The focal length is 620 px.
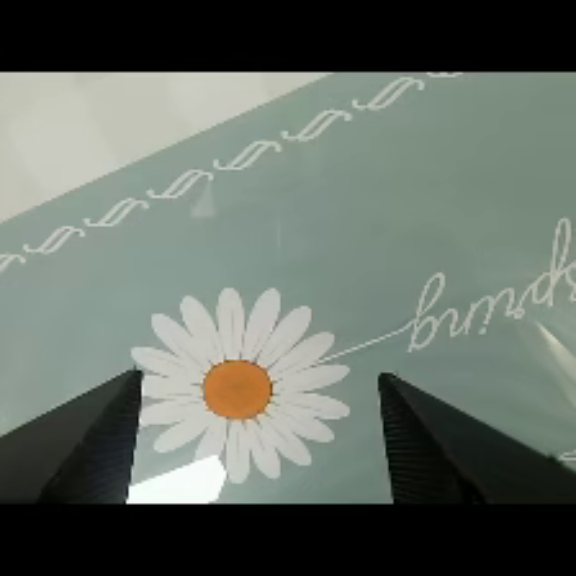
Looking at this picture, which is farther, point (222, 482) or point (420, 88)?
point (222, 482)

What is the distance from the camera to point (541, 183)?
294 millimetres

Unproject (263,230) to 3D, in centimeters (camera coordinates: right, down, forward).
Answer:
(-0.2, -3.3, 30.3)

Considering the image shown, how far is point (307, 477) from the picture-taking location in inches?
13.98

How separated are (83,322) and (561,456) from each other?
275mm

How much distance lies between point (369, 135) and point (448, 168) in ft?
0.14

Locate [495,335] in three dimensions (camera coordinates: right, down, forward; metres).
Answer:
(0.118, 0.020, 0.323)

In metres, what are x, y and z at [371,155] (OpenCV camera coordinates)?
(0.048, -0.067, 0.290)

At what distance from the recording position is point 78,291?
31.5 cm

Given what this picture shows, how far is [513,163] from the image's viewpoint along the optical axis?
29.1cm

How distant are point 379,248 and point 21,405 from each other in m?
0.21

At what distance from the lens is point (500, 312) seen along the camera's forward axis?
1.044 ft

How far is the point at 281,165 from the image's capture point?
29.2 cm

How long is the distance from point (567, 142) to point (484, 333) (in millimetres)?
101

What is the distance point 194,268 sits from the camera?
0.31 m

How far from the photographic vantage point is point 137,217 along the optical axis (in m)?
0.30

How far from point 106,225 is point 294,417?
14.4cm

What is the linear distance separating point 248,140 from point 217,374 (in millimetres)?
124

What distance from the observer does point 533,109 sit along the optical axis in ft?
0.92

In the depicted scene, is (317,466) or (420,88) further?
(317,466)

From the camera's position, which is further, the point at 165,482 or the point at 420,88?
the point at 165,482
